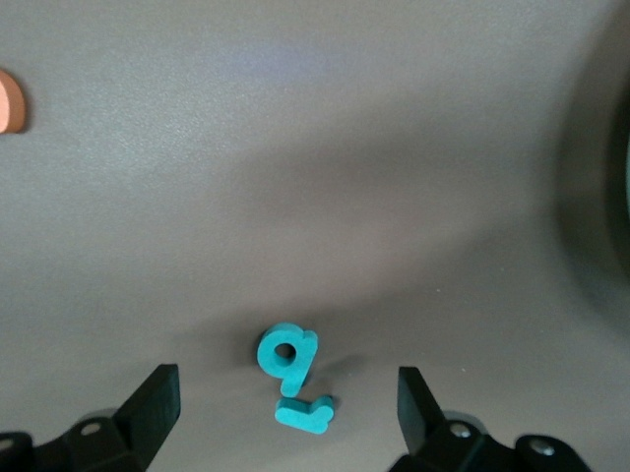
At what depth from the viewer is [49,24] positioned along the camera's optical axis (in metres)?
0.142

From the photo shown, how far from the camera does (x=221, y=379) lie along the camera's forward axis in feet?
0.589

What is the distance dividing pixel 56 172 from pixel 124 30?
6.3 centimetres

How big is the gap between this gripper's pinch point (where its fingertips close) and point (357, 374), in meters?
0.033

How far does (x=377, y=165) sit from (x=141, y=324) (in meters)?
0.126

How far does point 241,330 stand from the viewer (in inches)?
6.81

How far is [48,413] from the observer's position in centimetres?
18.5

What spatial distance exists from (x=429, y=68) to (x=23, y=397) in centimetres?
23.6

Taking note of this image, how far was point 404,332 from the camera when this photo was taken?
0.568 feet

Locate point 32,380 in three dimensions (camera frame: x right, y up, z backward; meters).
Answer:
(-0.136, -0.068, -0.180)

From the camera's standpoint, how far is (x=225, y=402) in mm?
183

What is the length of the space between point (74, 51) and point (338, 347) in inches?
6.38

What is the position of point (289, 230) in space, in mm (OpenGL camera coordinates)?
(-12, 3, -161)

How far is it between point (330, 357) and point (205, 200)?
0.296ft

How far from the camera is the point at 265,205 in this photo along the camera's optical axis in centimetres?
15.8

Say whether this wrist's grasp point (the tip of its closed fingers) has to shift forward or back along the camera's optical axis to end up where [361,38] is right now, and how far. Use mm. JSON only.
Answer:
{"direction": "back", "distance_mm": 21}

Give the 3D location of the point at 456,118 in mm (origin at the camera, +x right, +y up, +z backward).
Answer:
(55, 47, -150)

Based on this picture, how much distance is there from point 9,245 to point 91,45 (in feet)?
0.301

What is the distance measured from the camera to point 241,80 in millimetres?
146

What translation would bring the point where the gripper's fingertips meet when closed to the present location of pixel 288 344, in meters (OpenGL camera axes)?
(-0.002, 0.011, -0.010)

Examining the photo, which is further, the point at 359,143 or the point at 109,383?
the point at 109,383

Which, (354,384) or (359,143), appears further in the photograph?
(354,384)

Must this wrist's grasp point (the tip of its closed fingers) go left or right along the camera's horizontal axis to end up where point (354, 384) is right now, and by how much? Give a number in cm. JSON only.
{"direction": "right", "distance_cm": 2.8}

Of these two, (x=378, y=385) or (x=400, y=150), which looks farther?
(x=378, y=385)

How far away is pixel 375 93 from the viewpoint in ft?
0.484
